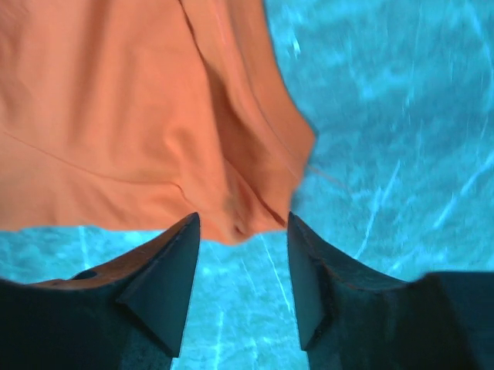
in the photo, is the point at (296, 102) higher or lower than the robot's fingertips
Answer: The point at (296, 102) is higher in the photo.
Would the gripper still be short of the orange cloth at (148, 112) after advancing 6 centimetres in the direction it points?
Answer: yes
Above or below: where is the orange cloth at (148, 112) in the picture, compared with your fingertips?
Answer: In the picture, the orange cloth at (148, 112) is above the fingertips.
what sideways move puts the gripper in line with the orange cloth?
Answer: Roughly 6.8 centimetres left for the orange cloth.
